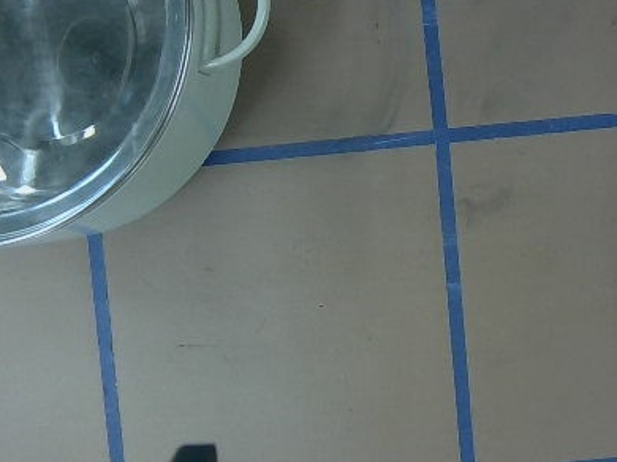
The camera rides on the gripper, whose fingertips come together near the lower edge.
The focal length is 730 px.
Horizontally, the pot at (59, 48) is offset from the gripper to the left.
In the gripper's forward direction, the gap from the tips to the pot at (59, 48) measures 28 cm.
